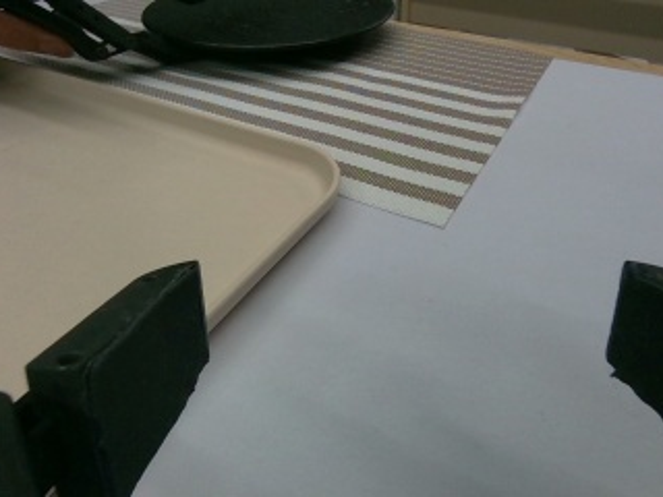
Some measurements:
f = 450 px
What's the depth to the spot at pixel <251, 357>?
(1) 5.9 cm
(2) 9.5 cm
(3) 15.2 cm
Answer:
3
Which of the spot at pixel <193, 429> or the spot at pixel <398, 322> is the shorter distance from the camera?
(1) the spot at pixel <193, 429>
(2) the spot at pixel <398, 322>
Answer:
1
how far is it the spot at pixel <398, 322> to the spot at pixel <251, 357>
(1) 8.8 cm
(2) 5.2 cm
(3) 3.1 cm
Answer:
2
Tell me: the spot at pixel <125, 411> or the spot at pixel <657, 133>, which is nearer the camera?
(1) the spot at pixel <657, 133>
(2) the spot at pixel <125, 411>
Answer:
2
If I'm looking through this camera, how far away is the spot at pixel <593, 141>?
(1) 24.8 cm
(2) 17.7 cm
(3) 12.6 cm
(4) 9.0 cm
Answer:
1
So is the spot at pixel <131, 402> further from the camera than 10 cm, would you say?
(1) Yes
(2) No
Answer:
2
